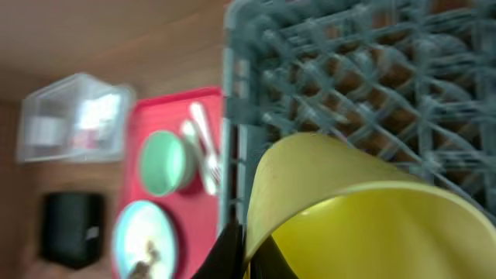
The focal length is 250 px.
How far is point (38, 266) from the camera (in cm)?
74.9
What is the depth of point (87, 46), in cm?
67.7
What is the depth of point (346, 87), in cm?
33.7
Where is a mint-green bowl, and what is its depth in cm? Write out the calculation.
Pixel: (167, 163)
Opposite edges: (167, 131), (167, 194)
Size in the image = 194 - 131 = 63 px
Physical size ~ 11.3 cm
Distance = focal length * physical size / size in the image = 250 * 11.3 / 63 = 44.8 cm
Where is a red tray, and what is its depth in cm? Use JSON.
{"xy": [159, 113], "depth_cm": 54.3}
